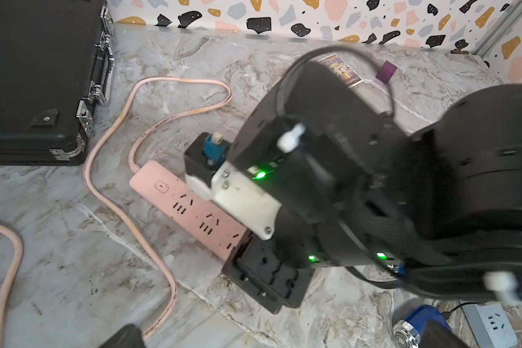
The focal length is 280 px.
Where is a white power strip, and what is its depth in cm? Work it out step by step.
Location: (488, 320)
Edges: (473, 332), (507, 317)
Span in pixels = √((507 - 473)² + (332 - 317)²) = 37 px
True span ≈ 5.2 cm
Distance = focal length × true span / span in pixels = 280 × 5.2 / 37 = 39.4 cm
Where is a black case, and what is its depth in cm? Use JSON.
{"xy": [1, 55], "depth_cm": 35.1}
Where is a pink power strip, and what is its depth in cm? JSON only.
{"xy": [204, 220], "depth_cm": 34.5}
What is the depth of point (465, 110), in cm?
13.5
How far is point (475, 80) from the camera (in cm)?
71.9
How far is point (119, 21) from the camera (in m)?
0.530
